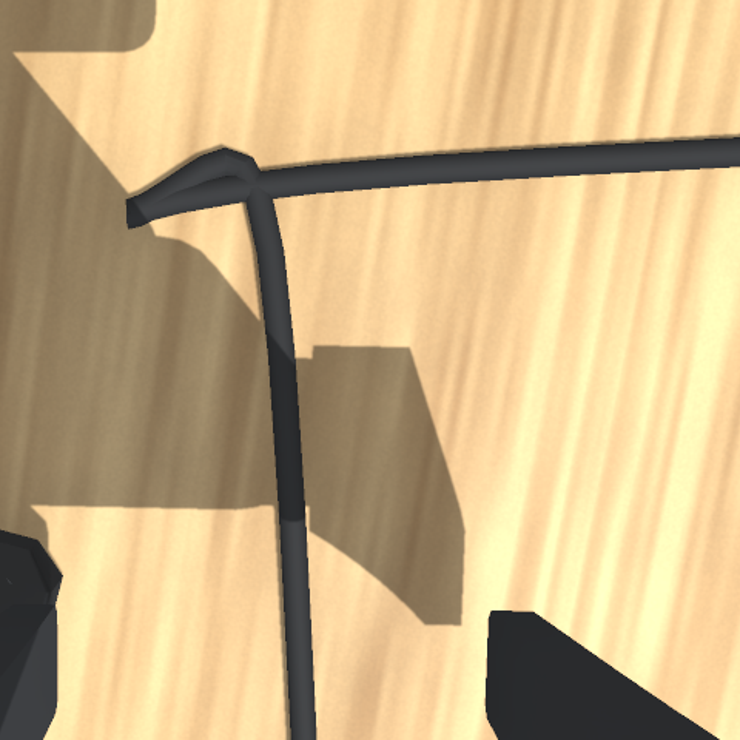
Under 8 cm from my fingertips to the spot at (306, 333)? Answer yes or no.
Yes.
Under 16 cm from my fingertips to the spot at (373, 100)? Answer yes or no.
Yes.
